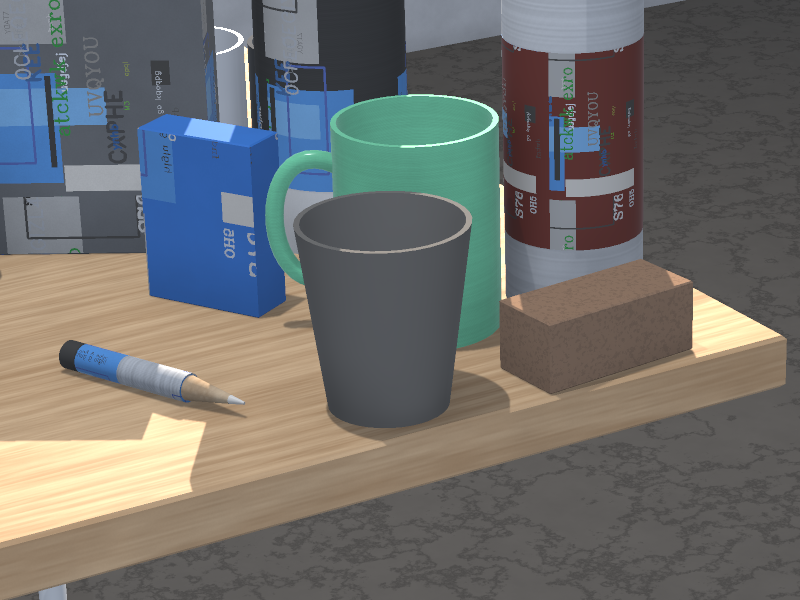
**What is the distance between the camera and pixel x=358, y=218? Report lengths in feet. Roughly is fine. Just the number.**
4

**Estimate the camera's range to the cup seen at x=385, y=301. Report lengths in feet. Roughly is fine. Just the number.**
4

**What's the range from the camera to the box seen at x=209, y=214? Report lengths in feet. Roughly is fine. Just the number.**
5

